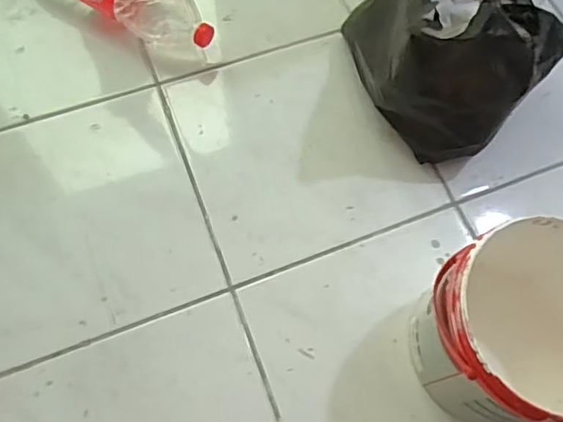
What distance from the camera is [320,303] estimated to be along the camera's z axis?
2.212 ft

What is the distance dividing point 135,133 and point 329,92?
262mm

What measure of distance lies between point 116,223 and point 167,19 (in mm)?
278

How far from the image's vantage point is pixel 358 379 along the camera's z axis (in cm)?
65.1

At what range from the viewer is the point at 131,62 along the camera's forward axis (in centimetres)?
79.2

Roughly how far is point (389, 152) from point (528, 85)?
188mm

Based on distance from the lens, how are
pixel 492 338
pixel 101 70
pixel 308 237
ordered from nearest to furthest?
1. pixel 492 338
2. pixel 308 237
3. pixel 101 70

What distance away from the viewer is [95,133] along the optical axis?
756mm

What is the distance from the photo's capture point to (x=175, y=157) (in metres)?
0.738

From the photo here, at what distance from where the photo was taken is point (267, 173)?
72.8cm

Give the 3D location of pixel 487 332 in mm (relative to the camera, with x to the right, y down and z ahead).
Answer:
(224, 132, 634)

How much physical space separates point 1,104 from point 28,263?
214 millimetres

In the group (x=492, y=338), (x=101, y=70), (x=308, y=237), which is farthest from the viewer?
(x=101, y=70)

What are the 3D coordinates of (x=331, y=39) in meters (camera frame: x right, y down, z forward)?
(0.072, -0.245, 0.809)

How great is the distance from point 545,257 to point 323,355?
0.270m

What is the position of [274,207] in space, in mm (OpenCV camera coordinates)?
(-8, -5, 711)

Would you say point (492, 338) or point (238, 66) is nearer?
point (492, 338)

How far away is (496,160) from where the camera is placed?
748mm

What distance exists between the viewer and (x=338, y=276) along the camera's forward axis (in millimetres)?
683

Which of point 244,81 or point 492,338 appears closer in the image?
point 492,338

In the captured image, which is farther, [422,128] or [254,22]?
[254,22]

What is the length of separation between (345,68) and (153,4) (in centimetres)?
27.0

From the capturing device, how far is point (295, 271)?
0.685m
